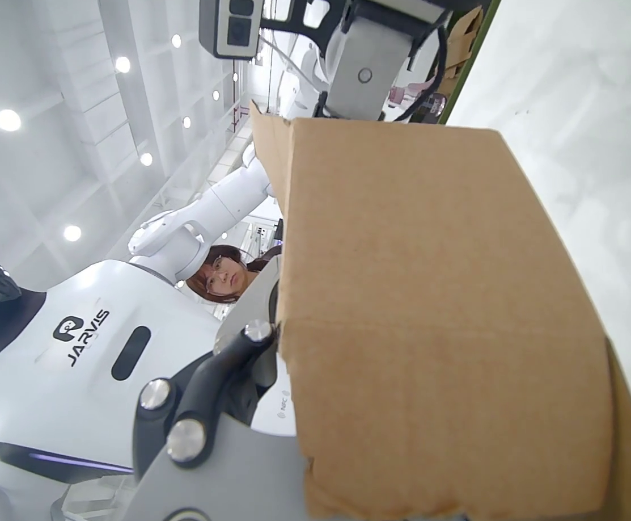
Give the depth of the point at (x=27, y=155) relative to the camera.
122 inches
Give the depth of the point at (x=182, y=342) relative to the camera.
15 inches
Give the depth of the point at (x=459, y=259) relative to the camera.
3 inches
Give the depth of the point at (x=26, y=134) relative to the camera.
119 inches
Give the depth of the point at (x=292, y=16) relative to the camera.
8 inches
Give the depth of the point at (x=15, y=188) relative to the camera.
119 inches
